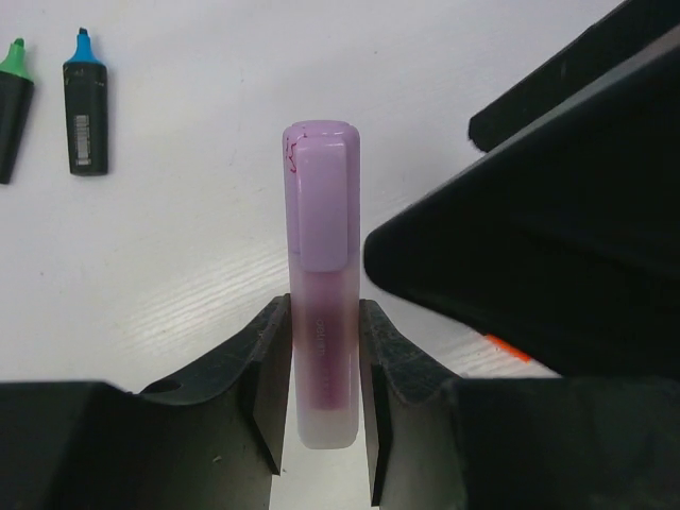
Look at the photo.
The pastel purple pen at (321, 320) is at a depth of 14 cm.
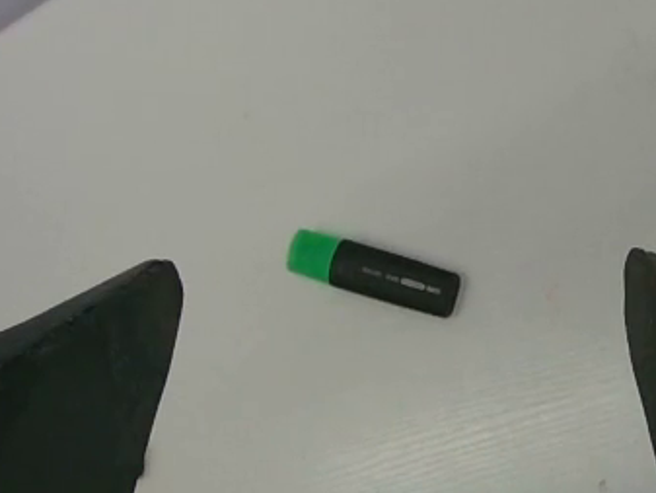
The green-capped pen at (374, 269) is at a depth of 42 cm.
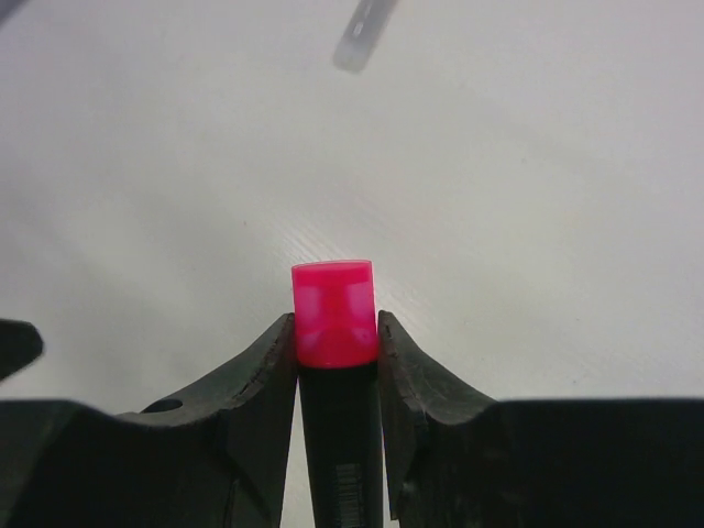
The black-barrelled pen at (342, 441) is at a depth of 14 cm.
